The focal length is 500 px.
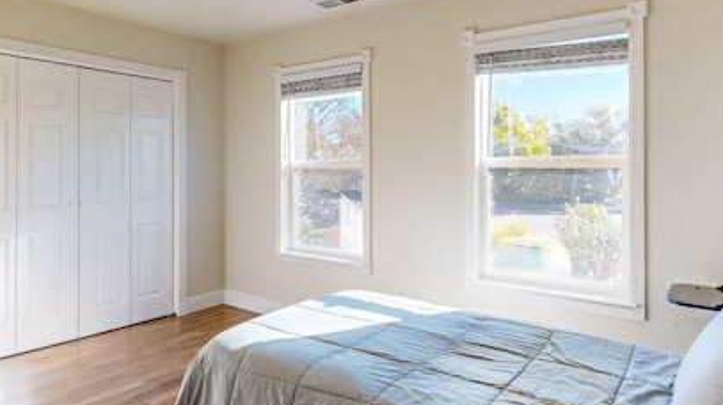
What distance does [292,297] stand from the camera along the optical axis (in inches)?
170

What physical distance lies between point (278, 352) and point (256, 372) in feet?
0.31

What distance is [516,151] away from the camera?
308cm

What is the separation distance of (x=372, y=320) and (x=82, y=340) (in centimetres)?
274

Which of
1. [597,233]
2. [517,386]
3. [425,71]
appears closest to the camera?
[517,386]

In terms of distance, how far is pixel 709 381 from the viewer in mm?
1189

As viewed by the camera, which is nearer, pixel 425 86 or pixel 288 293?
pixel 425 86

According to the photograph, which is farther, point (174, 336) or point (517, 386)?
point (174, 336)

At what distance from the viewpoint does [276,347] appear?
190 cm

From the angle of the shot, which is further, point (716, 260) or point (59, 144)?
point (59, 144)

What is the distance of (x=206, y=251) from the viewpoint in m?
4.67

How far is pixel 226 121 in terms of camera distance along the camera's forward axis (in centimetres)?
470

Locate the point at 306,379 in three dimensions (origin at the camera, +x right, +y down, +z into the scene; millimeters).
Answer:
(-178, 577, 1699)

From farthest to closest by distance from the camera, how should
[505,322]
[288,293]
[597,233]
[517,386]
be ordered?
[288,293] → [597,233] → [505,322] → [517,386]

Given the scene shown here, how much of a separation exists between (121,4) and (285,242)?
221cm

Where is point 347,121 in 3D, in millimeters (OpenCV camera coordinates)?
(-107, -652, 3955)

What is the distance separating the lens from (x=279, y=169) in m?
4.32

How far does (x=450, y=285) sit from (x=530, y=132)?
3.68 ft

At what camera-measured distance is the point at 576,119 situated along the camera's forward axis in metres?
2.84

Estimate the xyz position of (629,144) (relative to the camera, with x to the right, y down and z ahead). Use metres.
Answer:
(1.45, -0.31, 2.62)

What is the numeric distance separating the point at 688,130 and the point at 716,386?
1.72 metres

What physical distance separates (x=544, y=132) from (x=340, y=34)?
1.77 metres

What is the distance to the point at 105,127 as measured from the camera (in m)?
3.93
